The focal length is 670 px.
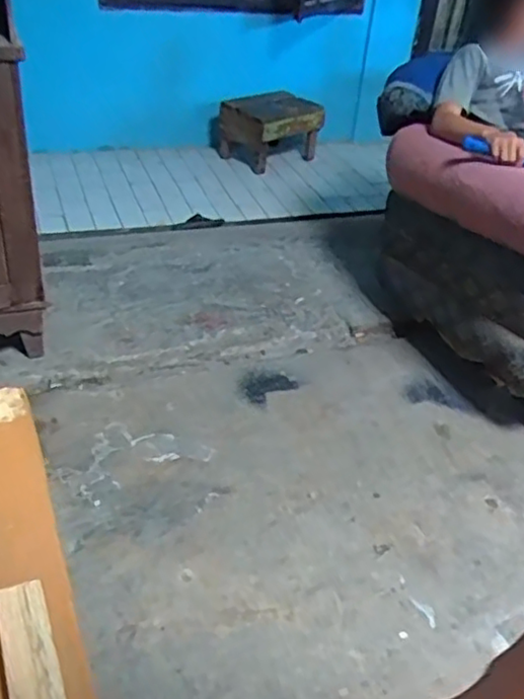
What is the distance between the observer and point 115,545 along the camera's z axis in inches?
57.51

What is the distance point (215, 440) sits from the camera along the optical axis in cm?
179.4

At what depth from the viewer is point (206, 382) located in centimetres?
199.8

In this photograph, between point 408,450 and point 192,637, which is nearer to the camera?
point 192,637

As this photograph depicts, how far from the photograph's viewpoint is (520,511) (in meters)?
1.662

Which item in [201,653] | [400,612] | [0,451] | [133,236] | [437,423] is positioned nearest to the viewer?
[0,451]

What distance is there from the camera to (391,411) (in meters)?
1.952

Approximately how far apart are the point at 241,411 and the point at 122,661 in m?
0.797

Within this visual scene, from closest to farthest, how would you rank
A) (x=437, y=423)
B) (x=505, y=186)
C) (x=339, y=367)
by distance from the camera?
(x=505, y=186) < (x=437, y=423) < (x=339, y=367)

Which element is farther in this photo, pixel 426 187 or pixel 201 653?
pixel 426 187

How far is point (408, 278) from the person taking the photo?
226.2 centimetres

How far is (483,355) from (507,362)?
0.077m

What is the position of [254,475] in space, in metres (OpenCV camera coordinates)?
(-0.018, 0.316, 1.678)

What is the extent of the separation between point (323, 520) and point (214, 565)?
290mm

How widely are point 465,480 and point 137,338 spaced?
1.065 metres

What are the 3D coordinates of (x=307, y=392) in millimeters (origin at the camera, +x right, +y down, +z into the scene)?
(134, 127, 1985)

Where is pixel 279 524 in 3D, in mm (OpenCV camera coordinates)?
(39, 406, 1560)

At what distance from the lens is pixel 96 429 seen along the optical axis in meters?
1.762

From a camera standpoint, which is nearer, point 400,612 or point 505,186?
point 400,612

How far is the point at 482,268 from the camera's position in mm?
1754

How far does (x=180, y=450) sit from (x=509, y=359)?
35.15 inches

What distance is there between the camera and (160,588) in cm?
138.6

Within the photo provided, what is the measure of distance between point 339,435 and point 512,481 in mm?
453
